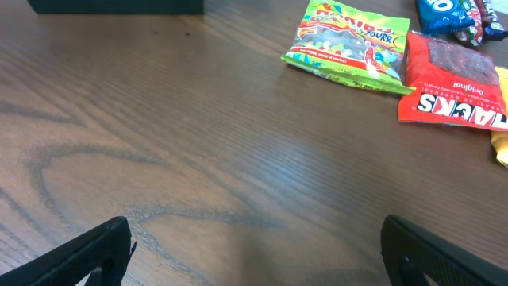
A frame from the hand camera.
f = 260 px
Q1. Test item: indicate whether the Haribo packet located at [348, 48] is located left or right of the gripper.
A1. right

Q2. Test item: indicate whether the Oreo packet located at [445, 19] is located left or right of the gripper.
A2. right

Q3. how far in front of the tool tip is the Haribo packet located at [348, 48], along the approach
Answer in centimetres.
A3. 23.9 cm

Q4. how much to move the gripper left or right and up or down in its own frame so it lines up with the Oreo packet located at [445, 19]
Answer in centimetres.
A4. 26.2 cm right and 7.9 cm up

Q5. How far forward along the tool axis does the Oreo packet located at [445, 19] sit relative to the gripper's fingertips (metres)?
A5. 0.316 m

